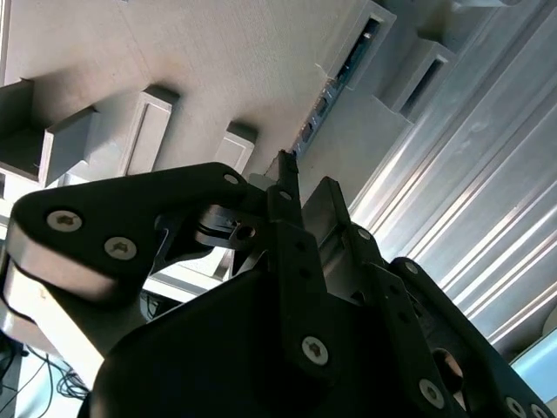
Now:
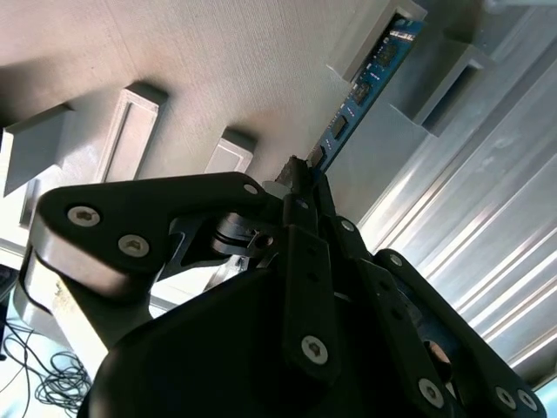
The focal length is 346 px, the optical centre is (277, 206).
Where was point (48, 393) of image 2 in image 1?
[69, 386]
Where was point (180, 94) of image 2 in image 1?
[190, 94]
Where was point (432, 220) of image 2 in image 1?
[418, 199]
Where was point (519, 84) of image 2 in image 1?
[488, 74]
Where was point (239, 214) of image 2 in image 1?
moved
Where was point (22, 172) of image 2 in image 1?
[57, 168]
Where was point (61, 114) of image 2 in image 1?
[88, 116]
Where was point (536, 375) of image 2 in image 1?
[525, 343]
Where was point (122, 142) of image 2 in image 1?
[141, 138]
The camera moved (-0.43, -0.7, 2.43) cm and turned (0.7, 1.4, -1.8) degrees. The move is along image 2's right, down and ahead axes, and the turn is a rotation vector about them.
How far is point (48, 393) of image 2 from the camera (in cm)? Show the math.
In image 1: (69, 386)
Lens distortion: small
Without the rotation = (69, 386) rotated by (-0.7, -1.4, 1.8) degrees = (50, 387)
Disparity in y = 387 − 393 = -6 px, too small to triangulate
Depth ≈ 151.0 cm
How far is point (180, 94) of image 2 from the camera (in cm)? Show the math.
In image 1: (190, 94)
Lens distortion: small
Without the rotation = (190, 94) rotated by (-0.7, -1.4, 1.8) degrees = (185, 95)
Disparity in x = 185 − 180 = 5 px, too small to triangulate
Depth ≈ 16.2 cm
